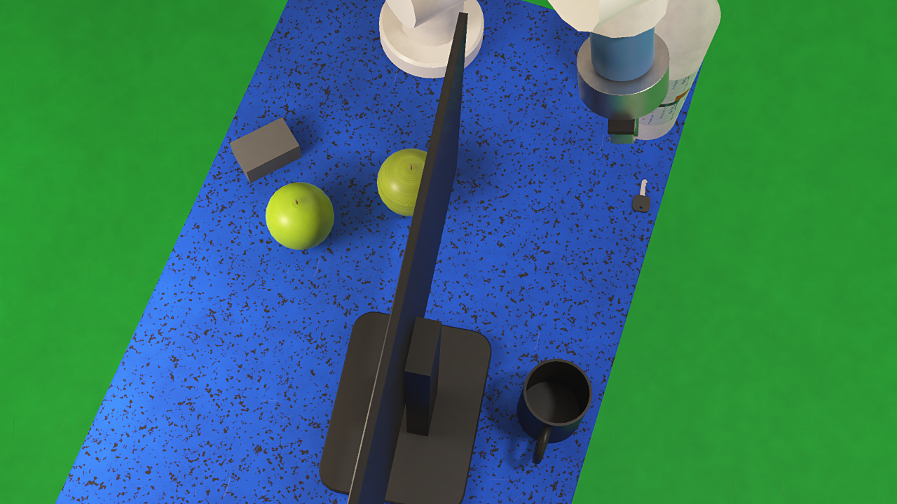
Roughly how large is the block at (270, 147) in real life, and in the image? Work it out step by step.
Actual span: about 7.5 cm
Opposite edges: (239, 163), (293, 136)
Span in the image = sqrt((293 - 239)^2 + (163 - 136)^2) = 60 px
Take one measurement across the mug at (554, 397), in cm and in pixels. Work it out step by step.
Actual span: about 10.0 cm
Opposite edges: (531, 436), (574, 364)
Span in the image = sqrt((574 - 531)^2 + (436 - 364)^2) = 84 px
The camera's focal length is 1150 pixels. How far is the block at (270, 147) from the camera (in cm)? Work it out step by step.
Depth = focal length * actual span / span in the image = 1150 * 7.5 / 60 = 143.8 cm
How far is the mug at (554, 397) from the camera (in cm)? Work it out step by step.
Depth = focal length * actual span / span in the image = 1150 * 10.0 / 84 = 136.9 cm
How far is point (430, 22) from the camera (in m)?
1.433
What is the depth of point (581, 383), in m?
1.296
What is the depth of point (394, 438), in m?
1.144
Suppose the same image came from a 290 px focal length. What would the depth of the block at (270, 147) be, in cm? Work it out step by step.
Depth = focal length * actual span / span in the image = 290 * 7.5 / 60 = 36.2 cm
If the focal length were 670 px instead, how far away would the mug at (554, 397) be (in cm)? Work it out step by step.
Depth = focal length * actual span / span in the image = 670 * 10.0 / 84 = 79.8 cm
